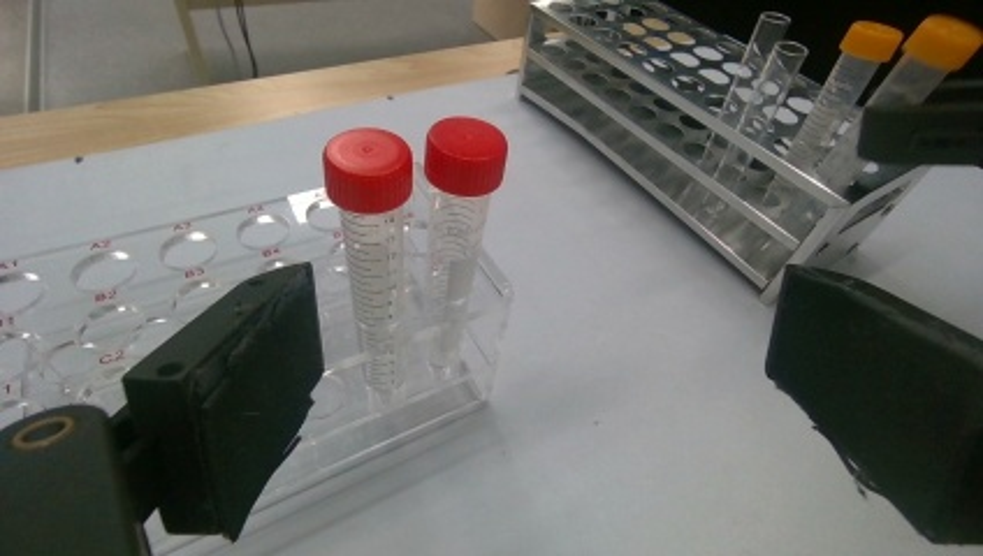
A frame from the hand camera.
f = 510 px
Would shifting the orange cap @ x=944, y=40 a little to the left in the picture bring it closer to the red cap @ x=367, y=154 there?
yes
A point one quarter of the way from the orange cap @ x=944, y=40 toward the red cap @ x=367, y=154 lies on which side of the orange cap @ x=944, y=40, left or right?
left
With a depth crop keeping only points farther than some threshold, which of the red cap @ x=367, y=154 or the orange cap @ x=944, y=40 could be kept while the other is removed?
the orange cap
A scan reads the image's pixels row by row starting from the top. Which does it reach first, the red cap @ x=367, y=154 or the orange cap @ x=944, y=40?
the orange cap
